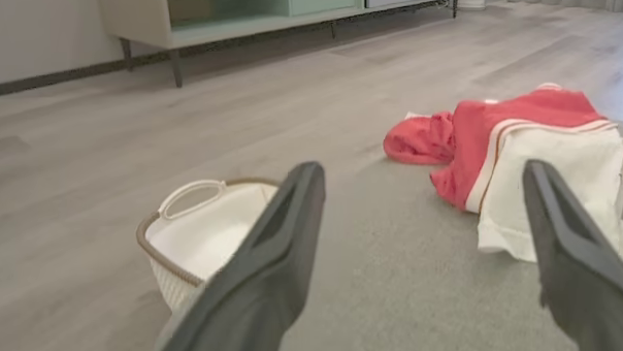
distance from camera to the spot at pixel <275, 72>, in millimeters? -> About 2012 mm.
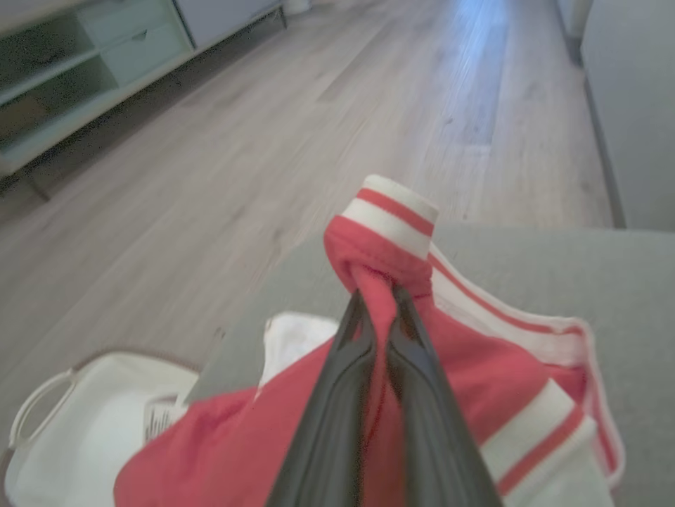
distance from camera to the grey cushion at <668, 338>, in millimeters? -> About 165 mm.
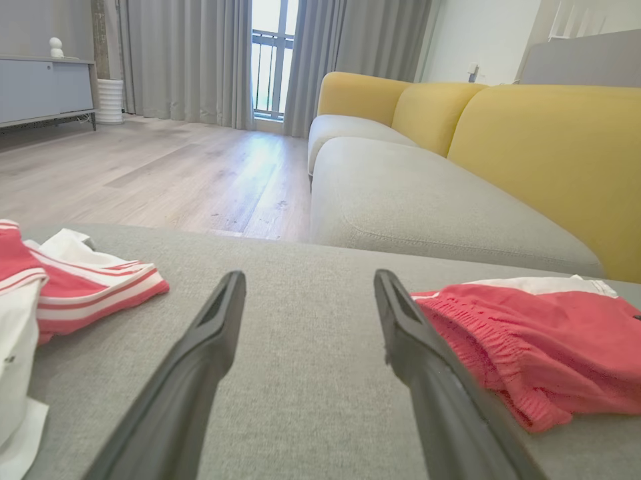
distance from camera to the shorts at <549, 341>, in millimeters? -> About 203 mm.
